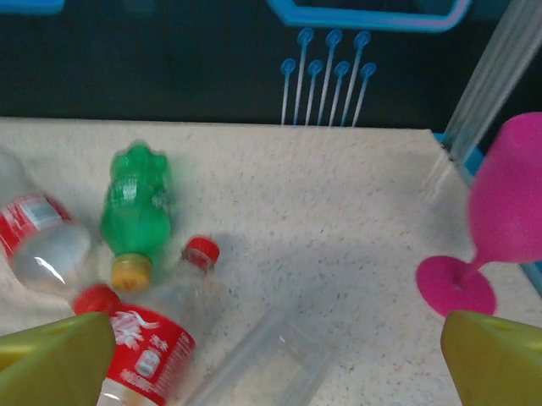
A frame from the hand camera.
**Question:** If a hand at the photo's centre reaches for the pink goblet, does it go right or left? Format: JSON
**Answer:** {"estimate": "right"}

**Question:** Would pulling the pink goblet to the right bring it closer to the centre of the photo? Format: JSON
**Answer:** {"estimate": "no"}

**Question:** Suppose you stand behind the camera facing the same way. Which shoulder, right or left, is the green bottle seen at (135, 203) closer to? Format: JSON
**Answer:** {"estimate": "left"}

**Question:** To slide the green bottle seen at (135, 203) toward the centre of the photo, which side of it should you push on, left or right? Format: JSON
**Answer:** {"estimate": "left"}

